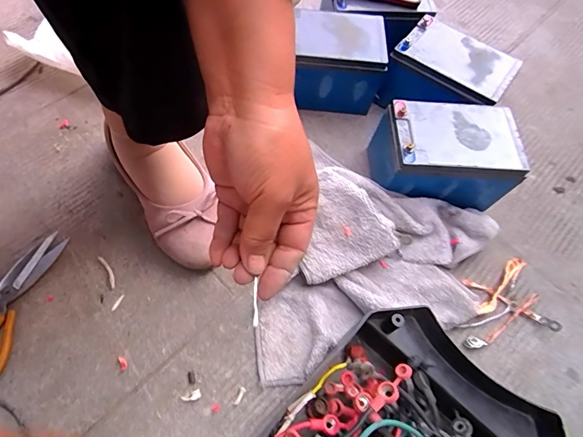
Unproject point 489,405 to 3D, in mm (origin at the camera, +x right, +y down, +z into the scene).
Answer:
(187, 180, 409)

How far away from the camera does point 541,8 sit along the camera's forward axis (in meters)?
0.800

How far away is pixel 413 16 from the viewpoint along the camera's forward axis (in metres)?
0.592

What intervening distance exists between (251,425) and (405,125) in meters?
0.380

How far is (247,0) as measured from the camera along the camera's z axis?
0.229 metres

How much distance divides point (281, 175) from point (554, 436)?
345 mm

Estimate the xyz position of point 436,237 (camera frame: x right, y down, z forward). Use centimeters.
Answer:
(17.4, 2.3, 51.1)

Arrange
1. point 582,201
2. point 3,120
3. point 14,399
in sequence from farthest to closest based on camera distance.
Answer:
1. point 582,201
2. point 3,120
3. point 14,399

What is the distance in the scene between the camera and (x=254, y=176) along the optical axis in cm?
24.1

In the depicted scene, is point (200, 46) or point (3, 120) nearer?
point (200, 46)

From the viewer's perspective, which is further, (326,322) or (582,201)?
(582,201)

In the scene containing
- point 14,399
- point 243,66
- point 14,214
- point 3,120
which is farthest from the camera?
point 3,120

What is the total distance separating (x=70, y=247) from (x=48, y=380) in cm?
15.0

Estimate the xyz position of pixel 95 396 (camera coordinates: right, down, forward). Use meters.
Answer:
(-0.205, 0.186, 0.396)

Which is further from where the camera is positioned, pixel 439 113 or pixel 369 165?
pixel 369 165

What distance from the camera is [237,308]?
46.0 centimetres

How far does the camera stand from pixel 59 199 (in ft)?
1.591

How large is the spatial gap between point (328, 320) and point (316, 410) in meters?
0.095

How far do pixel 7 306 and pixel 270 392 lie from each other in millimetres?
306

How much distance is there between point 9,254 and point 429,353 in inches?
19.12

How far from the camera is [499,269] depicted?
1.764 feet

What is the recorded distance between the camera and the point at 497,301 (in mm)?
519

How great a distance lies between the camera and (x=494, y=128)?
1.681 feet
